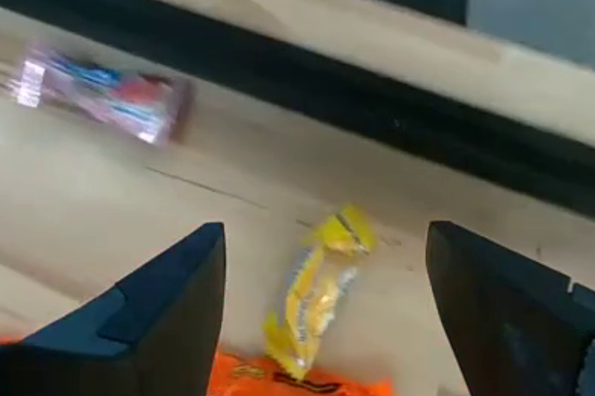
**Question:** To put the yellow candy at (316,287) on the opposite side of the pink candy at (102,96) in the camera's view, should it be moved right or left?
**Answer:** left

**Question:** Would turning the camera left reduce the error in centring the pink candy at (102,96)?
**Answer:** yes

